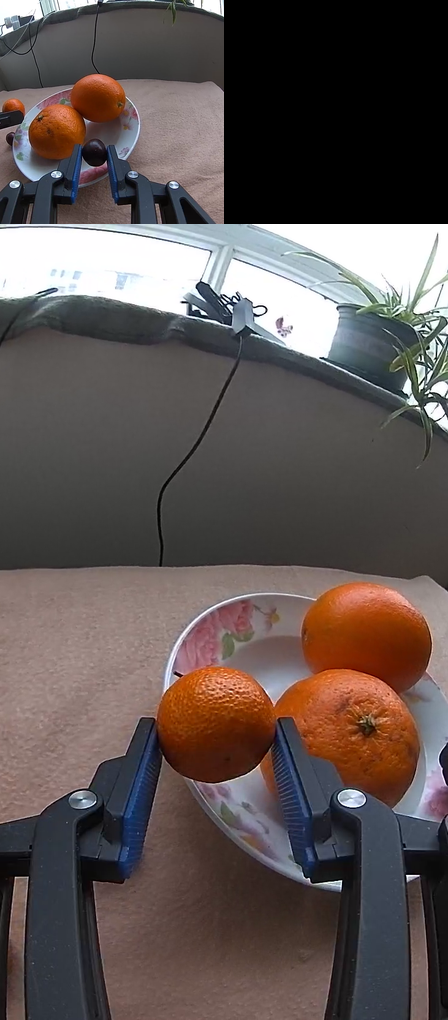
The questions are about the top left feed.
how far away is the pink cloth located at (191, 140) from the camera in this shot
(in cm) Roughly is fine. about 17 cm
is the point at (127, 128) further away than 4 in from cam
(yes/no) yes
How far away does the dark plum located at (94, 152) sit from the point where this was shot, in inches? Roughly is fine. about 4 in
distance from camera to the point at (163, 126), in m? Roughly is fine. about 0.20 m
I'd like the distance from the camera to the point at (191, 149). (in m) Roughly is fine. about 0.16 m
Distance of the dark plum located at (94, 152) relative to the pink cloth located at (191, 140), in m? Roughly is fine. about 0.14 m
